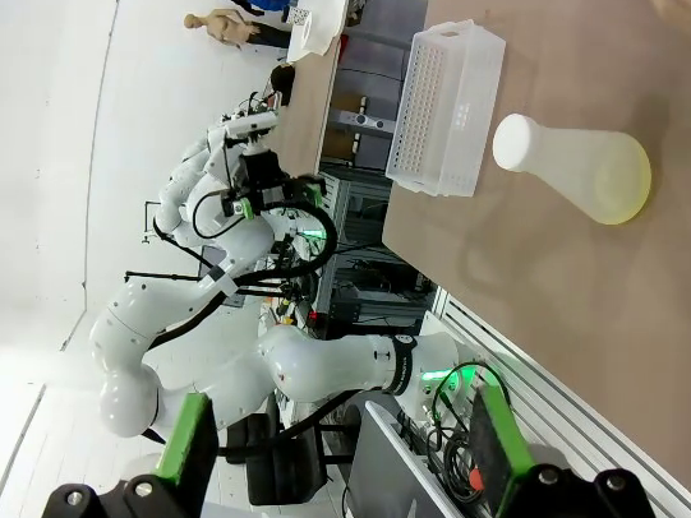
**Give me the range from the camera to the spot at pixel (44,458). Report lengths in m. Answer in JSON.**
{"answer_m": 2.389}

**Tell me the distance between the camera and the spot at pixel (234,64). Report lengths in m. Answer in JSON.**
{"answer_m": 4.366}

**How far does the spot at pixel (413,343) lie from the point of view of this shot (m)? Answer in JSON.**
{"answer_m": 0.922}

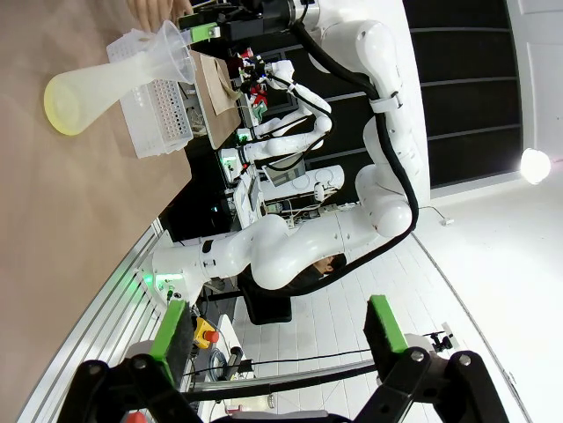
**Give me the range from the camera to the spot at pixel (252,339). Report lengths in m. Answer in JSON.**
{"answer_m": 3.013}

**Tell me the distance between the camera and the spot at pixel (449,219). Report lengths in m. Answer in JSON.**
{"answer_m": 3.872}

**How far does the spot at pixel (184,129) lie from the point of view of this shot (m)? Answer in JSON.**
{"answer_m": 0.804}

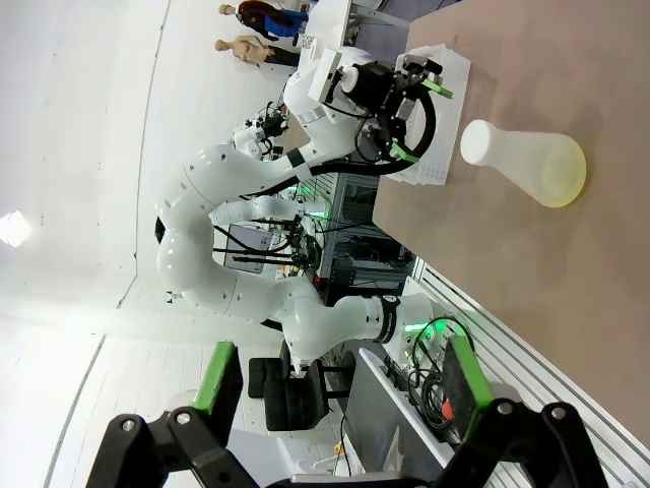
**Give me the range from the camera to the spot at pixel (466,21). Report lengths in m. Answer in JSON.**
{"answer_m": 0.637}

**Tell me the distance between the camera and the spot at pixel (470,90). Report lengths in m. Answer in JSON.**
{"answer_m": 0.638}

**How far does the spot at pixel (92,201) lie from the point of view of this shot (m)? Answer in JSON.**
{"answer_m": 4.126}

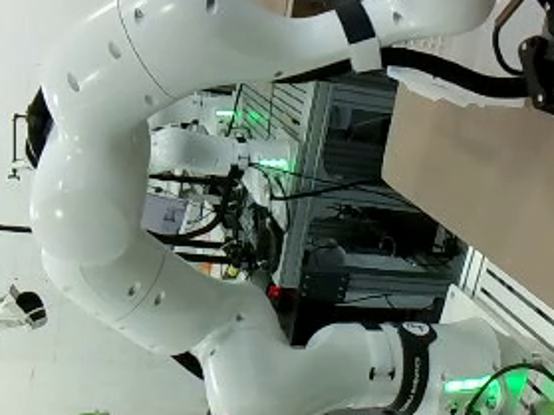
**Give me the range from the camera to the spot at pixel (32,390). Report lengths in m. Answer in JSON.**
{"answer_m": 3.761}

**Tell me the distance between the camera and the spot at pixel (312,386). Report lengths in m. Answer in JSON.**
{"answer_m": 0.828}

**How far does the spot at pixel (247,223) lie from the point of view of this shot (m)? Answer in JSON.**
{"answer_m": 2.274}

